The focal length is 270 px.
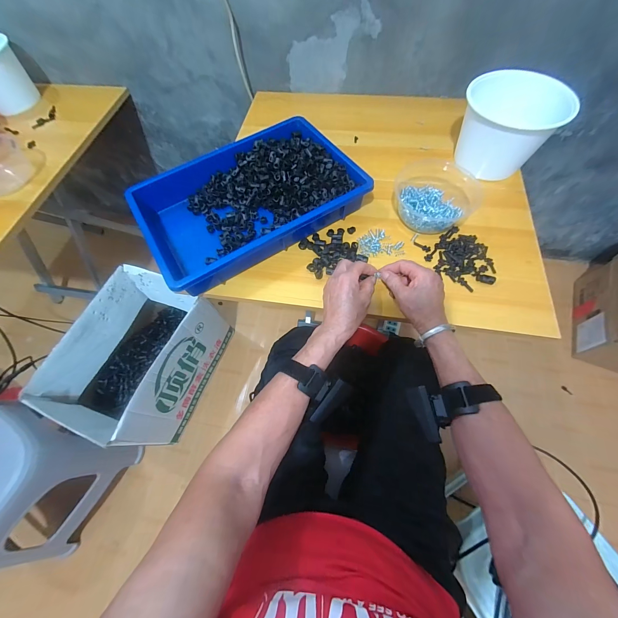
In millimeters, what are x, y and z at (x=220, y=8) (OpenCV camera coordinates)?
(-185, -625, 572)

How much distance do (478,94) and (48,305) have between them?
154.6 cm

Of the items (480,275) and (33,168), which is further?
(33,168)

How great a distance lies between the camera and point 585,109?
645 millimetres

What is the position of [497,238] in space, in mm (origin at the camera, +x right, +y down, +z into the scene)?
(323, -121, 470)

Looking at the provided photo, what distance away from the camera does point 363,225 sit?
49.9cm

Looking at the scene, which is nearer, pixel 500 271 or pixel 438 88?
pixel 500 271

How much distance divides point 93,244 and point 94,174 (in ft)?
0.914

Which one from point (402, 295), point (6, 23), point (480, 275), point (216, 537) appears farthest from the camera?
point (6, 23)

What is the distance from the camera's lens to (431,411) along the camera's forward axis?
34.3cm

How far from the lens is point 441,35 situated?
1.878 feet

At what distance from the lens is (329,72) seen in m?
0.654

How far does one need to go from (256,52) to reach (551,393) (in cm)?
122.4

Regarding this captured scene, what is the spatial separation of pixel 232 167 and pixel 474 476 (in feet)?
2.025

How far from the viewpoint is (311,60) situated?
2.098 ft

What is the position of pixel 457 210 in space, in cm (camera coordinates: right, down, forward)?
(25.6, -16.9, 47.4)

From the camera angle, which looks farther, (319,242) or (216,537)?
(319,242)

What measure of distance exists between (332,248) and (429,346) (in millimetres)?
220

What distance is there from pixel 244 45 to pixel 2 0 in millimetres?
563

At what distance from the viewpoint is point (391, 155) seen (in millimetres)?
576

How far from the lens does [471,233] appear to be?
0.478 metres

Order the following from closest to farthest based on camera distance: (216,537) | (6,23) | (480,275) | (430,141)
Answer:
(216,537) < (480,275) < (430,141) < (6,23)

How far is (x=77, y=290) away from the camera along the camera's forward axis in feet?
3.668
